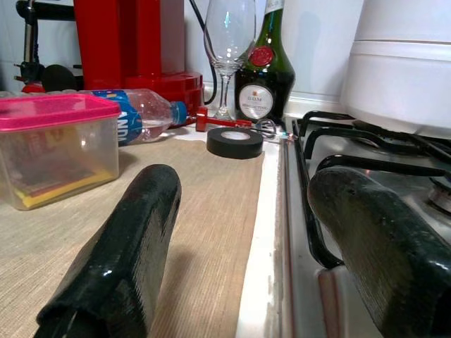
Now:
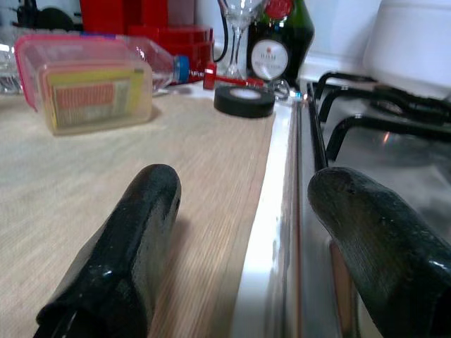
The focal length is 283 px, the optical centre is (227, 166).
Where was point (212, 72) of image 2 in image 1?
[203, 115]
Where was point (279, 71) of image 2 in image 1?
[265, 111]
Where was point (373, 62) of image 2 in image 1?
[349, 102]
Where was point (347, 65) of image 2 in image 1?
[327, 104]
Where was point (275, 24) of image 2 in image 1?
[259, 71]
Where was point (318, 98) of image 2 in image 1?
[302, 135]
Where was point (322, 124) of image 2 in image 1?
[307, 160]
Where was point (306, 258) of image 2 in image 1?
[297, 291]
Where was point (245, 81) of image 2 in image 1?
[234, 122]
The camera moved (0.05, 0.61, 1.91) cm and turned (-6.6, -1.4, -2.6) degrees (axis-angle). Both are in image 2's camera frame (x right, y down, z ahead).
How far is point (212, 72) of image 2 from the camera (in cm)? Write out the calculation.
Match in image 1: (203, 115)
Lens distortion: small
Corrected for the turn = (203, 115) rotated by (6.6, 1.4, 2.6) degrees = (213, 80)
Shift in y = 80 - 72 = 8 px, too small to triangulate
Estimated depth ≈ 38.9 cm
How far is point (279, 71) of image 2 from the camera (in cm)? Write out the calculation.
Match in image 1: (265, 111)
Lens distortion: small
Corrected for the turn = (265, 111) rotated by (6.6, 1.4, 2.6) degrees = (277, 78)
Shift in y = 78 - 71 = 7 px, too small to triangulate
Estimated depth ≈ 44.0 cm
